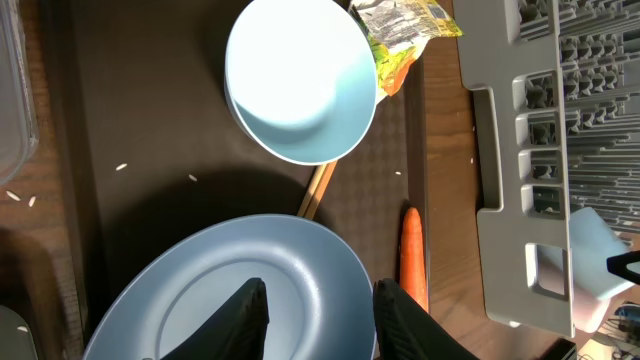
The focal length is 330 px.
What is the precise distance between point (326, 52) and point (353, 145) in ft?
0.264

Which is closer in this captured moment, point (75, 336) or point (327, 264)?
point (75, 336)

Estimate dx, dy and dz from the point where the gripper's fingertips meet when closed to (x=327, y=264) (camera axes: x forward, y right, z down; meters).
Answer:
(0.179, 0.005, 0.037)

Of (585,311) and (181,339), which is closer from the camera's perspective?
(181,339)

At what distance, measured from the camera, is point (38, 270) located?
192 millimetres

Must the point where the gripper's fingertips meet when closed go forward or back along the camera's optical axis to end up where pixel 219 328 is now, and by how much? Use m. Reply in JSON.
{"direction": "back", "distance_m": 0.031}

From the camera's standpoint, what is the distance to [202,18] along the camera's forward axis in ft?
0.764

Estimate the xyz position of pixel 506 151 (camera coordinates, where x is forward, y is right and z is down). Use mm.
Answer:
(370, 211, -33)

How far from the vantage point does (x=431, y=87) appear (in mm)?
365

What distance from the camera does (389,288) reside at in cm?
8.4

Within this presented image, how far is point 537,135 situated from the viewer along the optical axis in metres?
0.348

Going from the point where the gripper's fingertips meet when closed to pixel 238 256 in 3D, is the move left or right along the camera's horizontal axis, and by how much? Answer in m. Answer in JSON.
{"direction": "left", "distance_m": 0.064}

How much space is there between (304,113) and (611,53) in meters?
0.631

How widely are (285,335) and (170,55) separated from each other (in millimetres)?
238

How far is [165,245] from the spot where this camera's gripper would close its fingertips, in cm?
17.0

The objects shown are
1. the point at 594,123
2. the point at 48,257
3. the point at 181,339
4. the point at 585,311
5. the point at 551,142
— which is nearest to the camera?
the point at 48,257

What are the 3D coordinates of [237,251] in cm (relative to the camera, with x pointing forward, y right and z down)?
(24.8, -6.5, 5.4)

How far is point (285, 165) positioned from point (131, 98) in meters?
0.120

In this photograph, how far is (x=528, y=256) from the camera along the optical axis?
0.381 metres

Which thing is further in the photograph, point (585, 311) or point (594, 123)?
point (594, 123)

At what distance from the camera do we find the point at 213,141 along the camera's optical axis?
0.240 metres

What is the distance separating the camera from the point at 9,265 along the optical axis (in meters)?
0.185

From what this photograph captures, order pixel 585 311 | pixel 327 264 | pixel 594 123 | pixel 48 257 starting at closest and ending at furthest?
pixel 48 257 < pixel 327 264 < pixel 585 311 < pixel 594 123

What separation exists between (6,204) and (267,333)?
0.196 meters

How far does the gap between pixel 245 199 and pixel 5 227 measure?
14.0cm

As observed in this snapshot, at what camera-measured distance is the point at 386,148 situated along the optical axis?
33.1 centimetres

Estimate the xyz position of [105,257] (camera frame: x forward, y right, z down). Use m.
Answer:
(0.207, -0.140, 0.050)
